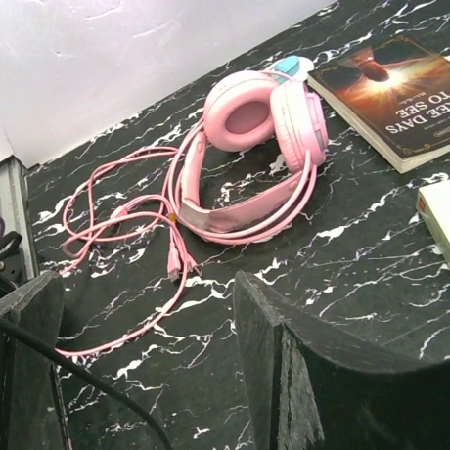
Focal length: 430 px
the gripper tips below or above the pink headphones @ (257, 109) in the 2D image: below
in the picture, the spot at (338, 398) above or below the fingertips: below
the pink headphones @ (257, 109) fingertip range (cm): 42.7
